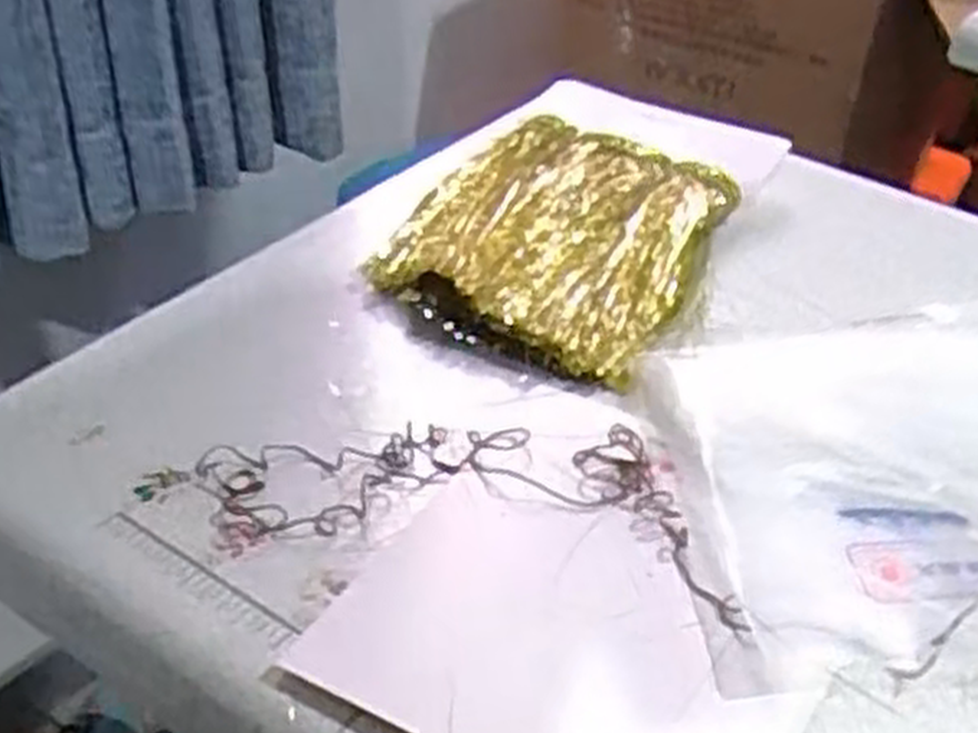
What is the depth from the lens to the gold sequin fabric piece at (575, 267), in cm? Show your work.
Edges: (423, 196), (692, 296)
Physical size across the view: about 15.8 cm
Size in the image = sqrt((692 - 423)^2 + (296 - 196)^2) = 287 px
Focal length: about 1130 px
Depth = focal length * physical size / size in the image = 1130 * 15.8 / 287 = 62.2 cm
